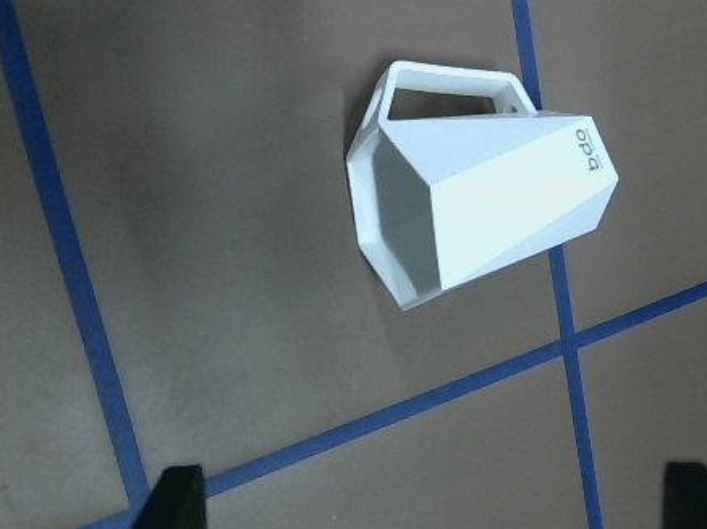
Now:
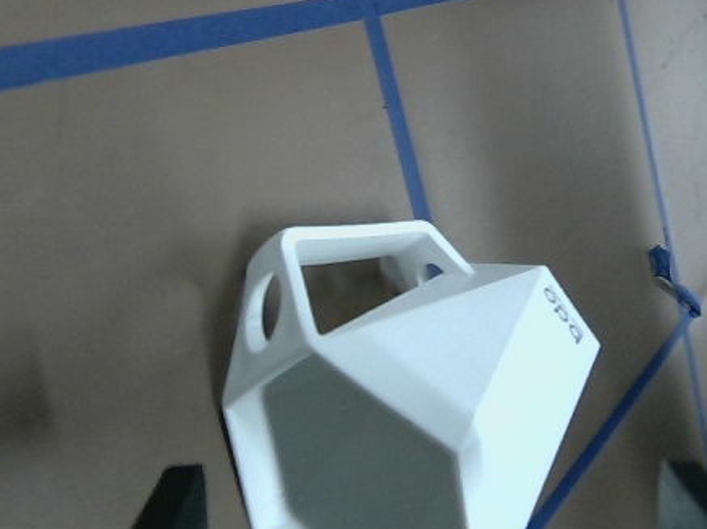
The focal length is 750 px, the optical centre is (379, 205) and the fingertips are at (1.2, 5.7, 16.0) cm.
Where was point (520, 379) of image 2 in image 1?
[512, 172]
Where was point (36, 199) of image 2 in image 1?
[253, 23]
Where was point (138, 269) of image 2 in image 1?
[307, 71]
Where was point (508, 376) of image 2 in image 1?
[502, 167]
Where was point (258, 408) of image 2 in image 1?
[369, 167]
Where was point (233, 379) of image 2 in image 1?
[353, 145]
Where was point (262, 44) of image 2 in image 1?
out of view
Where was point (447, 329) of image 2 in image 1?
[473, 134]
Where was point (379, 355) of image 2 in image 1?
[416, 136]
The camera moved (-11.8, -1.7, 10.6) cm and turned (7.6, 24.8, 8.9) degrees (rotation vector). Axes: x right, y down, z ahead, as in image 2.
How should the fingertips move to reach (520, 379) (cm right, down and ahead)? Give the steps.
Match in image 1: (512, 172)
Lens distortion: small
Without the rotation = (512, 172) rotated by (-7.6, -24.8, -8.9) degrees = (183, 279)
Disparity in x = 183 - 520 = -337 px
Pixels from centre = 183 - 379 = -196 px
Depth = (focal length * move right - pixels from centre * move ahead) / disparity = (750 * (-11.8) - (-196) * 10.6) / (-337) = (-8850 - (-2077.6)) / (-337) = -6772.4 / (-337) = 20.1 cm
Right of the camera = (x - centre x) * depth / focal length = (520 - 379) * 20.1 / 750 = 3.8 cm
Down from the camera = (y - centre y) * depth / focal length = (379 - 205) * 20.1 / 750 = 4.7 cm
Offset = (right, down, depth) - fingertips = (3.8, 4.7, 20.1) - (1.2, 5.7, 16.0) = (2.6, -1.0, 4.1) cm
Between the fingers? no
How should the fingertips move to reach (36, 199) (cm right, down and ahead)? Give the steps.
Match in image 1: (253, 23)
Lens distortion: small
Without the rotation = (253, 23) rotated by (-7.6, -24.8, -8.9) degrees = (-150, 155)
Disparity in x = -150 - 36 = -186 px
Pixels from centre = -150 - 379 = -529 px
Depth = (focal length * move right - pixels from centre * move ahead) / disparity = (750 * (-11.8) - (-529) * 10.6) / (-186) = (-8850 - (-5607.4)) / (-186) = -3242.6 / (-186) = 17.4 cm
Right of the camera = (x - centre x) * depth / focal length = (36 - 379) * 17.4 / 750 = -8.0 cm
Down from the camera = (y - centre y) * depth / focal length = (199 - 205) * 17.4 / 750 = -0.1 cm
Offset = (right, down, depth) - fingertips = (-8.0, -0.1, 17.4) - (1.2, 5.7, 16.0) = (-9.2, -5.8, 1.4) cm
Between the fingers? no
